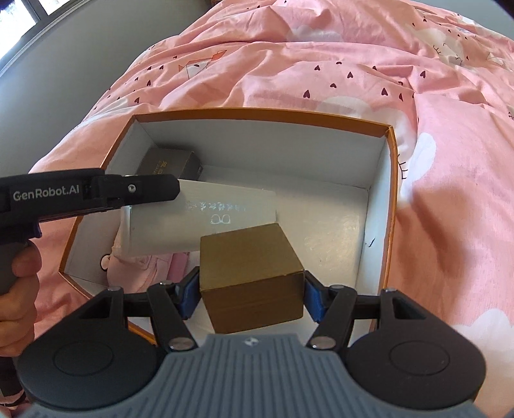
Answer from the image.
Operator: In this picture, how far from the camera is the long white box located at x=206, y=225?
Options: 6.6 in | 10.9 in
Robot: 6.6 in
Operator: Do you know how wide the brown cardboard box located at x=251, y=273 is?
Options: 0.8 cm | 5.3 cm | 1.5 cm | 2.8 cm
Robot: 5.3 cm
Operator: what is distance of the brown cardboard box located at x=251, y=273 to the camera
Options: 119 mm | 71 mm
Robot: 119 mm
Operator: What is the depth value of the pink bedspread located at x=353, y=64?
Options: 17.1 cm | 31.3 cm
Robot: 31.3 cm
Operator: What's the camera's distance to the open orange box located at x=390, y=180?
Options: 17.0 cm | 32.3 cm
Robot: 17.0 cm
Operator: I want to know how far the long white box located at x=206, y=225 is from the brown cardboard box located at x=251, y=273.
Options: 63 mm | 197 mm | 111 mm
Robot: 63 mm
